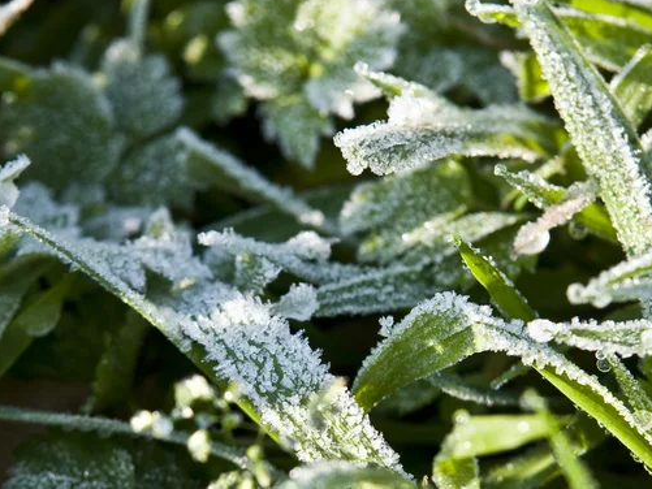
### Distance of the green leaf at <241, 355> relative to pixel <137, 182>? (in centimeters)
around 6.8 centimeters

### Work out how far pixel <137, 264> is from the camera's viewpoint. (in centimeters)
around 17.5 centimeters

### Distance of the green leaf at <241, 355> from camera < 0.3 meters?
yes

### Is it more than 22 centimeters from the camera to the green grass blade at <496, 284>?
no

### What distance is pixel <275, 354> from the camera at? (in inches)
around 6.4 inches

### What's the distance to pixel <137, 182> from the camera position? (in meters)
around 0.221 meters

